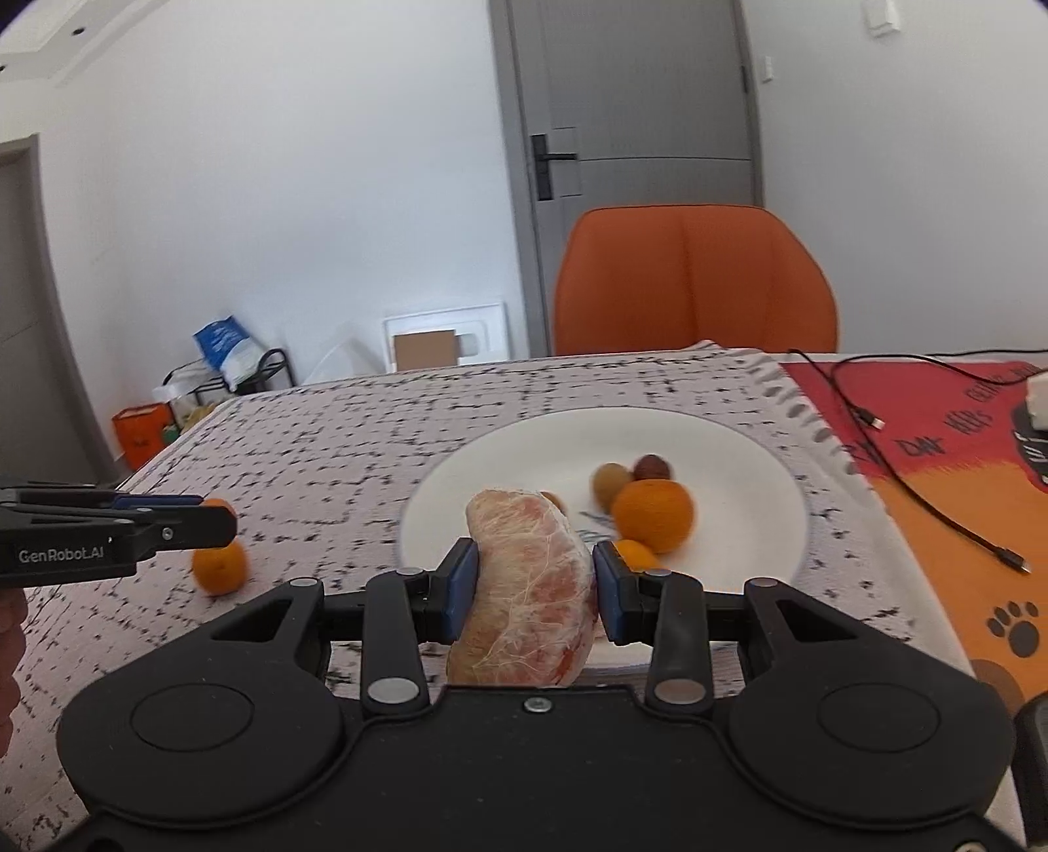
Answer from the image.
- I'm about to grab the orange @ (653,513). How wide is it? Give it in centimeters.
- approximately 4.0 cm
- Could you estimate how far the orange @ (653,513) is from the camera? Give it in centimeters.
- approximately 23.0 cm
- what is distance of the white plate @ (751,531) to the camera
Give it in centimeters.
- approximately 23.1 cm
